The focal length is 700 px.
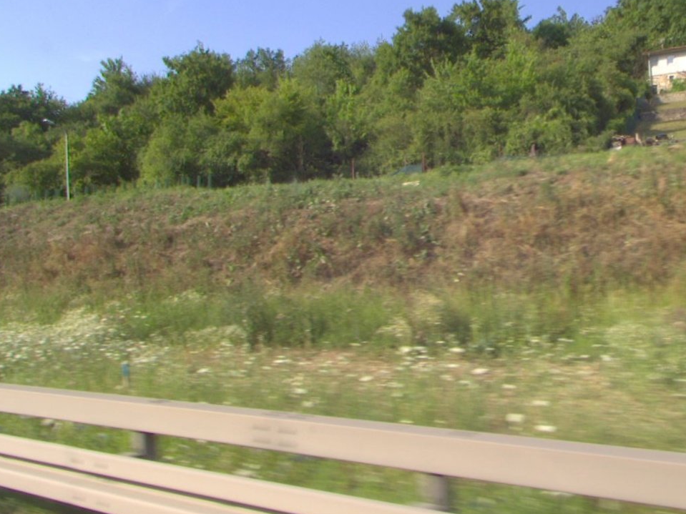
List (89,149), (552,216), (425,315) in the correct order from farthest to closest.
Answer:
(89,149), (552,216), (425,315)

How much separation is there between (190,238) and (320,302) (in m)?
9.85

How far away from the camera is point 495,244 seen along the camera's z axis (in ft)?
64.0

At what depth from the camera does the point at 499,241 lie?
768 inches

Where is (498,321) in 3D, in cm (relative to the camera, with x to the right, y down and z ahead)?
(355, 140, 1564)

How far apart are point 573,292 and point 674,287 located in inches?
97.2

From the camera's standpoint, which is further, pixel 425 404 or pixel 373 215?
pixel 373 215

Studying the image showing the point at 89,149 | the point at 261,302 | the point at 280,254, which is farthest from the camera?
the point at 89,149

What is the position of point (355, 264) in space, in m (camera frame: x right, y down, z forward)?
(0.43, 0.23, 21.27)

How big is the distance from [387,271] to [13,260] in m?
18.5

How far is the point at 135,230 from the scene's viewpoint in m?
28.8

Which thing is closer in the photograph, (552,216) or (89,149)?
(552,216)

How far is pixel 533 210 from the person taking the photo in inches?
795

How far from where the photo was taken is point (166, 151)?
50.0 m

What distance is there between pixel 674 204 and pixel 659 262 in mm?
2356

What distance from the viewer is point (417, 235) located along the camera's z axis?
20.9 meters

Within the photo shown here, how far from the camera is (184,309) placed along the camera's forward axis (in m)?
19.4

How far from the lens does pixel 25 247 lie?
31.6 metres

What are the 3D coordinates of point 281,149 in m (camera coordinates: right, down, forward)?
(-3.90, -6.81, 48.32)

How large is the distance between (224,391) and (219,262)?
16134 millimetres

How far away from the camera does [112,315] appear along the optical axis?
60.4 feet

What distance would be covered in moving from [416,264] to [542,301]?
4659 mm

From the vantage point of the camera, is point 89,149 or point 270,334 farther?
point 89,149
